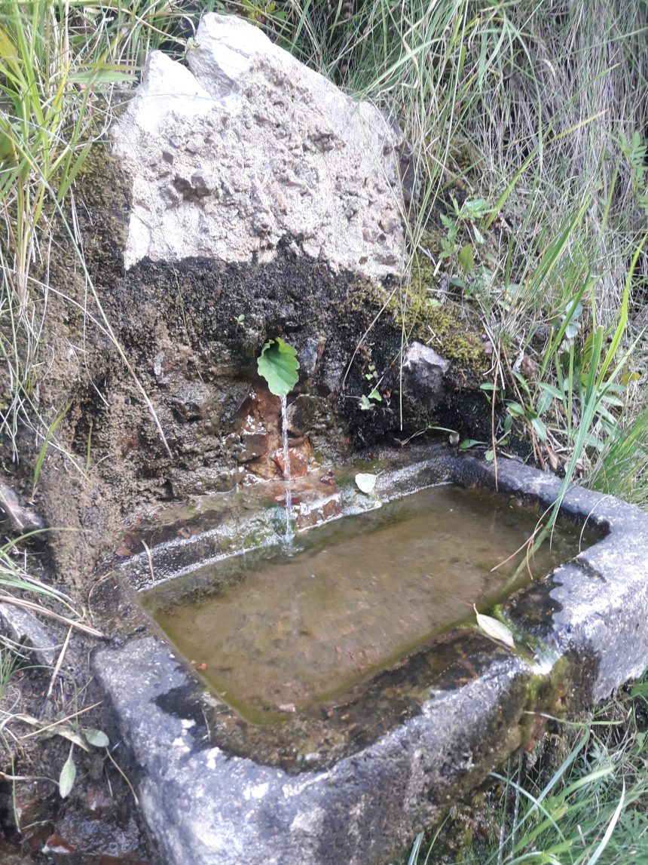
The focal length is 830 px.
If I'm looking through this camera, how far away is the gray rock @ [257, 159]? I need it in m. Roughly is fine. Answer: 1.3
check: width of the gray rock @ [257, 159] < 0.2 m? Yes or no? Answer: No
